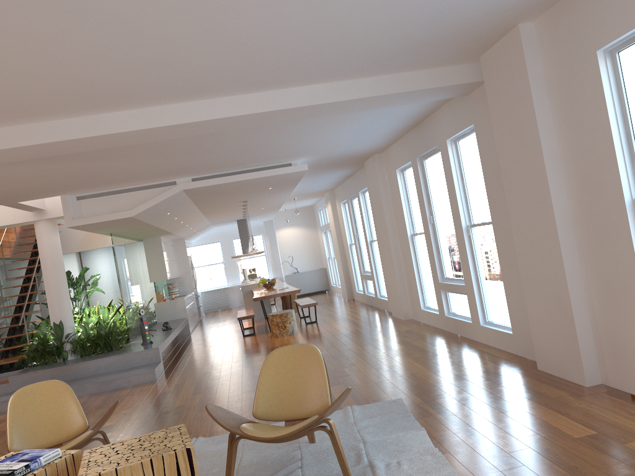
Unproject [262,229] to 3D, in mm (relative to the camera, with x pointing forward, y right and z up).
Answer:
(17722, -1769, 270)

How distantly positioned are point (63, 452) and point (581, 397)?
3422 mm

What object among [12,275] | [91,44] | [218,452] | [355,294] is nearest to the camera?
[91,44]

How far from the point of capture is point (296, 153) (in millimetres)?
7472

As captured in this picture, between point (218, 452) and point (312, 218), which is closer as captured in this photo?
point (218, 452)

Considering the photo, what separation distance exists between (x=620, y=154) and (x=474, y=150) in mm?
2324

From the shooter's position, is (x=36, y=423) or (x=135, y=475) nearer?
(x=135, y=475)

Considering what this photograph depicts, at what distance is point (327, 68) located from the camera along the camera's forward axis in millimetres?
4419

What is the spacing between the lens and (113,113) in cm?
456

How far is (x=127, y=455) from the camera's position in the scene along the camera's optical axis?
2821 millimetres

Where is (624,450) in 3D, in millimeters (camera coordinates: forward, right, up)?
(3016, 1685, -1165)

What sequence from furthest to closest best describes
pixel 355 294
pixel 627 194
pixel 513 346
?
pixel 355 294, pixel 513 346, pixel 627 194

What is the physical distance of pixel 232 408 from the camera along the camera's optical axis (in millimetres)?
5364

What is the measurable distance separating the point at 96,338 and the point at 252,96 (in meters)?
5.53

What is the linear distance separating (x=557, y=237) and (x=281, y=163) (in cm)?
464

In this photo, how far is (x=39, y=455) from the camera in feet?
9.59

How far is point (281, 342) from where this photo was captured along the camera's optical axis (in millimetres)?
8808

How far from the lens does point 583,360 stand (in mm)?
4143

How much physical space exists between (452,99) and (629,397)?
3.39 meters

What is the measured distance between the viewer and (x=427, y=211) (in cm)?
729

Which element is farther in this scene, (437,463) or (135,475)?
(437,463)

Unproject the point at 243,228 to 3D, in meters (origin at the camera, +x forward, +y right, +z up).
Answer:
(15.00, -2.02, 0.26)

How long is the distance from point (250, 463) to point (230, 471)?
42 cm
